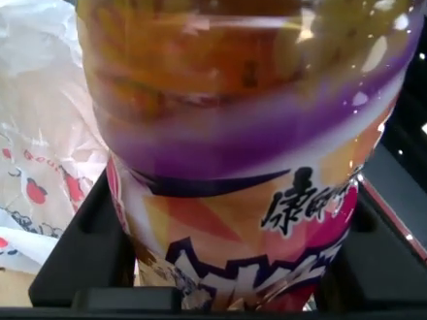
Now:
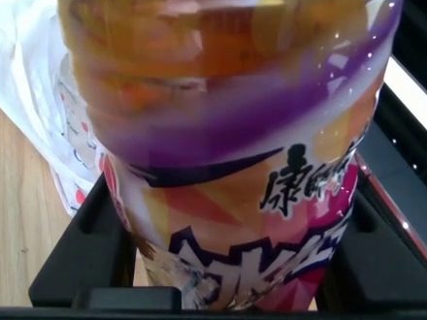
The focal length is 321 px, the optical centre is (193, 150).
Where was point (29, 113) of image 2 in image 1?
out of view
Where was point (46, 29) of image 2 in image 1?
out of view
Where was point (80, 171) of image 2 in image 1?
out of view
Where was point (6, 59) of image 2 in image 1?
out of view
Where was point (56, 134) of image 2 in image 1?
out of view
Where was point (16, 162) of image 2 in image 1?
out of view
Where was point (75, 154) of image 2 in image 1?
out of view
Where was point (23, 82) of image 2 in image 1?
out of view
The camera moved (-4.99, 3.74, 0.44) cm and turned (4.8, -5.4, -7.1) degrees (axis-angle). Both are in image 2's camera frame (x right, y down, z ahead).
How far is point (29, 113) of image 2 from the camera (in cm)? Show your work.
Match in image 1: out of view, so can't triangulate
Depth by eye ≈ 23.1 cm
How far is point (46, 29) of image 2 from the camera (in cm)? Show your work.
Match in image 1: out of view, so can't triangulate
Depth by eye ≈ 28.0 cm
